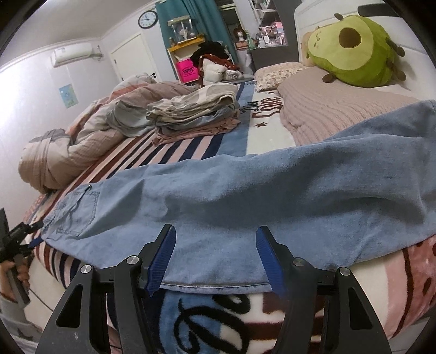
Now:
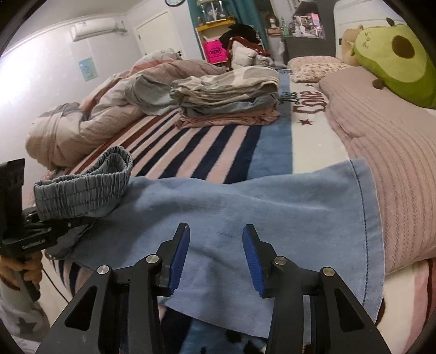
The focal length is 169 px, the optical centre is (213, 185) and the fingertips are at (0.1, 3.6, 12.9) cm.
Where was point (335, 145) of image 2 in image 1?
[285, 137]
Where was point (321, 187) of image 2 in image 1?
[267, 169]
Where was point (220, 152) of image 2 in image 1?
[189, 159]
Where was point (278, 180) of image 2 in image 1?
[231, 169]
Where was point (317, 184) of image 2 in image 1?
[264, 166]
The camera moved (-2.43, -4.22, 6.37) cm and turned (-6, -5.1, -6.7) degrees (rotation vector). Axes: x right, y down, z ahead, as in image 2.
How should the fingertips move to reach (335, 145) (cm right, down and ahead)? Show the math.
Match in image 1: (285, 137)
Lens distortion: too large to triangulate
Depth by eye ≈ 23.1 cm
Right of the camera ≈ 21.4 cm
Down from the camera ≈ -7.0 cm
Offset = (right, down, depth) − fingertips = (21.4, -7.0, 23.1) − (0.1, 3.6, 12.9) = (21.3, -10.6, 10.2) cm
Between the fingers? no
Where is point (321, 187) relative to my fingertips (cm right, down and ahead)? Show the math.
Match in image 1: (267, 169)
Lens distortion: too large to triangulate
Depth by eye ≈ 14.6 cm
Right of the camera ≈ 11.0 cm
Down from the camera ≈ 0.3 cm
Offset = (right, down, depth) − fingertips = (11.0, 0.3, 14.6) − (0.1, 3.6, 12.9) = (10.9, -3.3, 1.7) cm
Between the fingers? no
